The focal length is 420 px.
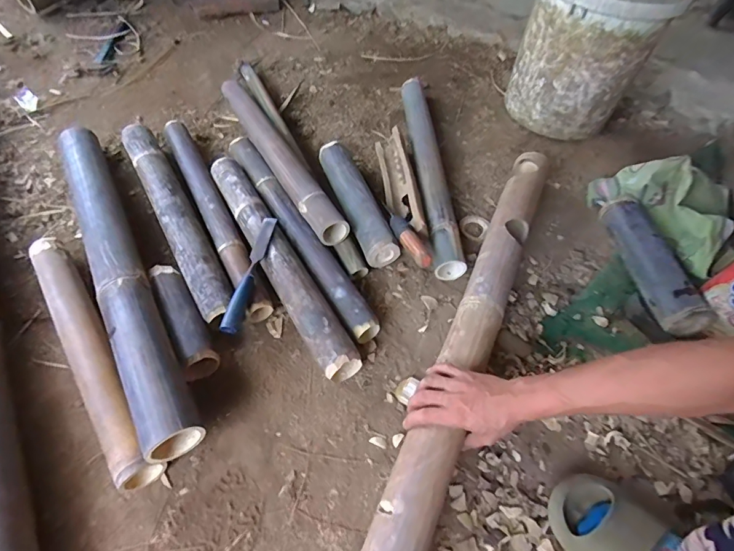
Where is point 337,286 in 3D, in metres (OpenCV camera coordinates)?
(-0.050, 0.018, 0.711)

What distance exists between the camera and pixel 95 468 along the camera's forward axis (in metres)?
0.570

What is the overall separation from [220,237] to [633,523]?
29.56 inches

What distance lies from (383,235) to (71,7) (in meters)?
1.265

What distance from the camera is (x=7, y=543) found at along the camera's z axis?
1.554ft

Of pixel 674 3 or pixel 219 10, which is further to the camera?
pixel 219 10

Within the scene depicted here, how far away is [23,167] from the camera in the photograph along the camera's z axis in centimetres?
90.5

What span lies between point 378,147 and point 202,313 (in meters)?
0.555

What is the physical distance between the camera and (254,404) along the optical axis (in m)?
0.633

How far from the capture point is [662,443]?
0.641 metres

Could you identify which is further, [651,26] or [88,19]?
[88,19]

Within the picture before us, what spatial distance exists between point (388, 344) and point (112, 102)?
3.091ft

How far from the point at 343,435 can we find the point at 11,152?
0.968 meters

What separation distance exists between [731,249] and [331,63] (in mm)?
1028

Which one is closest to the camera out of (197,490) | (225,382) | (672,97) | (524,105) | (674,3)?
(197,490)

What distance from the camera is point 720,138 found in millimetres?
1105

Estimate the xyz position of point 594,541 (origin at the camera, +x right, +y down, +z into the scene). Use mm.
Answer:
(280, 327, 517)

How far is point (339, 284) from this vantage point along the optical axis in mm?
711

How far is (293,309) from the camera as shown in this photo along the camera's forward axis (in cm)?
67.9

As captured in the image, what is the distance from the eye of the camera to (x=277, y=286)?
28.06 inches

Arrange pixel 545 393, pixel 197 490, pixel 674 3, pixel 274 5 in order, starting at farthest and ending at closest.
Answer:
pixel 274 5 → pixel 674 3 → pixel 197 490 → pixel 545 393

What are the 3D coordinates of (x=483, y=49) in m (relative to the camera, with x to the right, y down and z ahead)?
(0.338, -0.656, 1.222)

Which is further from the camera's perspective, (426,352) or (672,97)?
(672,97)
